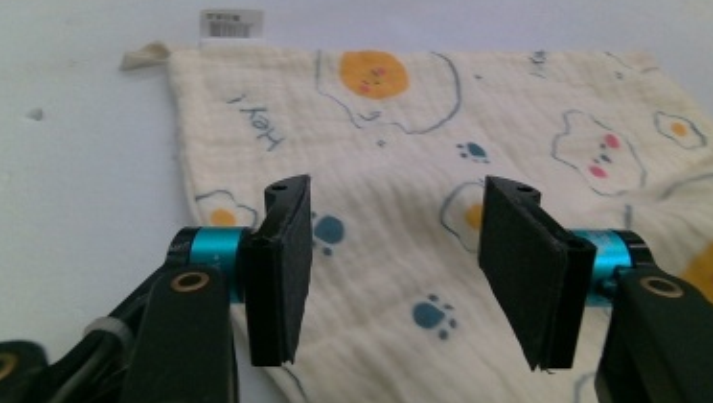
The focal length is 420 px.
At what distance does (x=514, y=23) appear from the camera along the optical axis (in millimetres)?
273

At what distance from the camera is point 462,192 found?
17.9cm

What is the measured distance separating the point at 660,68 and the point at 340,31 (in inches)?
8.46

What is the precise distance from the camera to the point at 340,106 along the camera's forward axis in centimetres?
19.9

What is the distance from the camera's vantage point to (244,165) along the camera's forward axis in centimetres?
16.9

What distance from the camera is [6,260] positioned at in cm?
13.2

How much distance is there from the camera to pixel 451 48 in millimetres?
242

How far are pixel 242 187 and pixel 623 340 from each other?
0.436ft

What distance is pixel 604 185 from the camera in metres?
0.198

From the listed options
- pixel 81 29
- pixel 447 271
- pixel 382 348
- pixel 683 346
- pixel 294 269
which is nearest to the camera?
pixel 683 346

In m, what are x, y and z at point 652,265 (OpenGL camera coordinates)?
(0.053, -0.012, -0.074)

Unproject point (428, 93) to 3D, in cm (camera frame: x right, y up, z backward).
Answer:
(3.7, 5.7, -21.5)

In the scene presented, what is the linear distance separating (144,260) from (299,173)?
65mm

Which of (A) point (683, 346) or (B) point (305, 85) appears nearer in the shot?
(A) point (683, 346)

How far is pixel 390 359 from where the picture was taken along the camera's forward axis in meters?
0.134

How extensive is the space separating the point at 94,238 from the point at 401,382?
11.2cm

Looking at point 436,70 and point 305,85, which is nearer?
point 305,85

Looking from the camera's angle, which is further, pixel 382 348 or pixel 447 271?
pixel 447 271

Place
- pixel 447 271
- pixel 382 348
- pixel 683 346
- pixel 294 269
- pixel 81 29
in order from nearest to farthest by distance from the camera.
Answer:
pixel 683 346
pixel 294 269
pixel 382 348
pixel 447 271
pixel 81 29

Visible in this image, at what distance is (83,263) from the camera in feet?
0.444

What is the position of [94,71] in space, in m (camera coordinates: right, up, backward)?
(-0.118, 0.058, -0.185)

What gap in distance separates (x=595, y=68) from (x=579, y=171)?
10.0cm

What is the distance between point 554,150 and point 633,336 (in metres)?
0.162
